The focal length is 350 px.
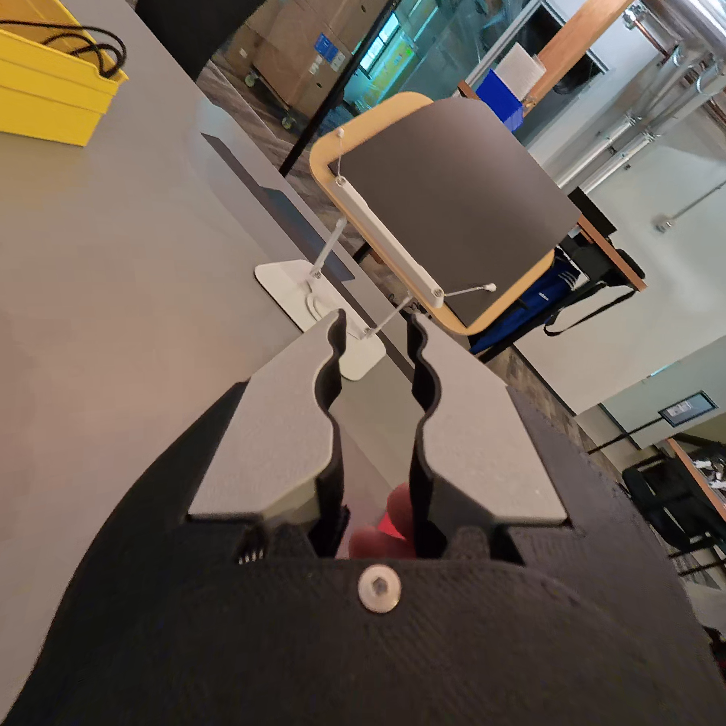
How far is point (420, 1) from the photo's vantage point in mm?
4197

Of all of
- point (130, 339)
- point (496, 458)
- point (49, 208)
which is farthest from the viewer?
point (49, 208)

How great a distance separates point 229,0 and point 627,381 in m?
5.044

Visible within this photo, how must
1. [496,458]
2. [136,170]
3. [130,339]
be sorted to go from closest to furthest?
[496,458]
[130,339]
[136,170]

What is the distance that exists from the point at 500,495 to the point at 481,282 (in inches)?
17.62

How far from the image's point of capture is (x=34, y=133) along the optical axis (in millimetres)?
381

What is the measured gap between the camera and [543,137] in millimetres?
3280

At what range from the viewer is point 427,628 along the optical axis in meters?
0.047

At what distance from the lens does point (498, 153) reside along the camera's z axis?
1.773 feet

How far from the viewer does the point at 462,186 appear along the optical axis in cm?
49.2

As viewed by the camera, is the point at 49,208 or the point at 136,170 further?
the point at 136,170

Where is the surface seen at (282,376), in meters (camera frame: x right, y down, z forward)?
(-0.022, 0.003, 0.097)

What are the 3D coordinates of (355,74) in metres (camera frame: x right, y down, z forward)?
(-0.076, -3.930, 4.561)

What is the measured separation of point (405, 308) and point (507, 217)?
2.267 m

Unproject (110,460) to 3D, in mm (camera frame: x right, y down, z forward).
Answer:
(-179, 68, 261)

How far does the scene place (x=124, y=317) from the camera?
1.096 feet

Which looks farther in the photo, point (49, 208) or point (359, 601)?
point (49, 208)

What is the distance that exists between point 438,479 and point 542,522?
0.064 ft

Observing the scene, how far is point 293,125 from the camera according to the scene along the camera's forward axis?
3.690 meters

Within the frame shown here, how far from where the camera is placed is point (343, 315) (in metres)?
0.142

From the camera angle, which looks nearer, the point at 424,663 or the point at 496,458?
the point at 424,663

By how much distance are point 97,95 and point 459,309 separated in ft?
1.572

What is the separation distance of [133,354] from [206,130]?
1.955ft
